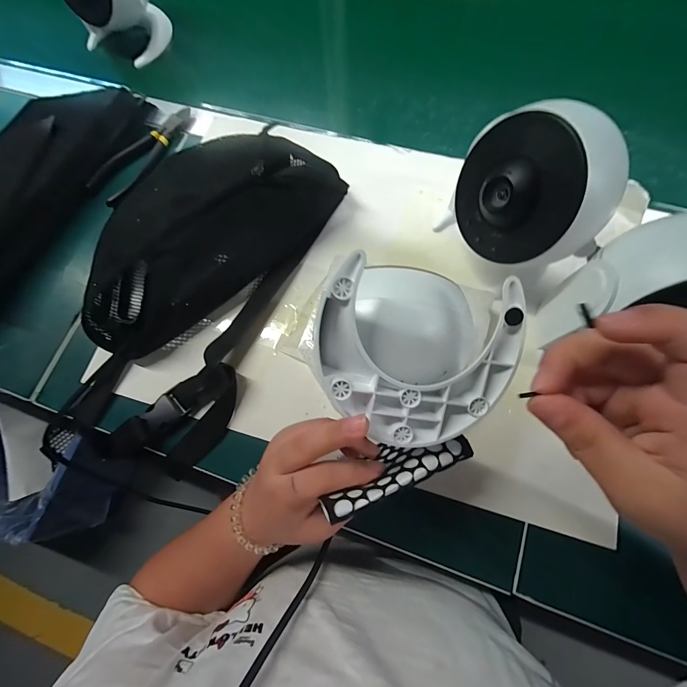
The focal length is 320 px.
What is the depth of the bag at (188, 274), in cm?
31.9
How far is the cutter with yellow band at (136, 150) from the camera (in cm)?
38.8
